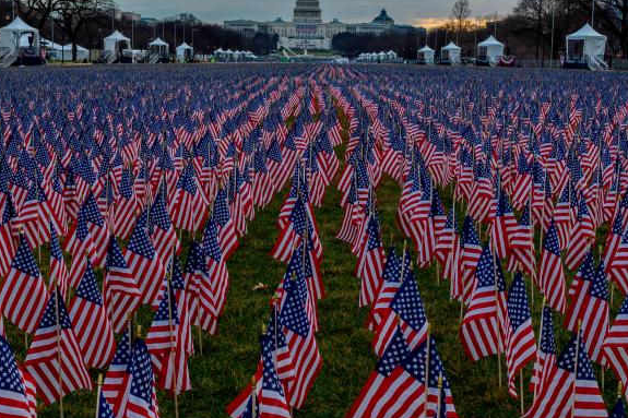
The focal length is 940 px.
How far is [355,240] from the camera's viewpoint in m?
12.2

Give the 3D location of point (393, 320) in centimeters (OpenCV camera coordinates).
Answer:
(61, 86, 720)

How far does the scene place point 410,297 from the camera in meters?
6.73

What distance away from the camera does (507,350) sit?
22.8 ft

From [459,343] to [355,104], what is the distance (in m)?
26.7

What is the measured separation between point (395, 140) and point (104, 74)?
34.7 meters

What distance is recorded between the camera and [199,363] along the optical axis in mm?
8175

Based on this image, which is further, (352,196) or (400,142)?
(400,142)

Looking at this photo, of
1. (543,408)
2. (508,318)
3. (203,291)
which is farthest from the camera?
(203,291)

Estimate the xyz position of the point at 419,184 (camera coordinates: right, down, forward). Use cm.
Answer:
(142, -32, 1255)

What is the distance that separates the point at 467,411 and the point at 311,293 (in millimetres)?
2019

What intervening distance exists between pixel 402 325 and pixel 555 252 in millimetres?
2967

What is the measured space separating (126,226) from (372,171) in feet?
19.5

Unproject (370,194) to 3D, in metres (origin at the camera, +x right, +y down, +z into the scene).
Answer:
(0.71, -0.18, 11.67)

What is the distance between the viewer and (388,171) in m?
18.2

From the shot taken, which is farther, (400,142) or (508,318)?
(400,142)

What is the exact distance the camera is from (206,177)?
15.7 meters

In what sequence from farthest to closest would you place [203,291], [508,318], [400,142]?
[400,142]
[203,291]
[508,318]

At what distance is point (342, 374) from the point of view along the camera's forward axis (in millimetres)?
8007

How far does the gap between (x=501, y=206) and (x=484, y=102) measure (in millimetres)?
20047

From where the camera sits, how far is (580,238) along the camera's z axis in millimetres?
10599

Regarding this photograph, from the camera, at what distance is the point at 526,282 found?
423 inches

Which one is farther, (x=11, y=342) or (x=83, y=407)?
(x=11, y=342)
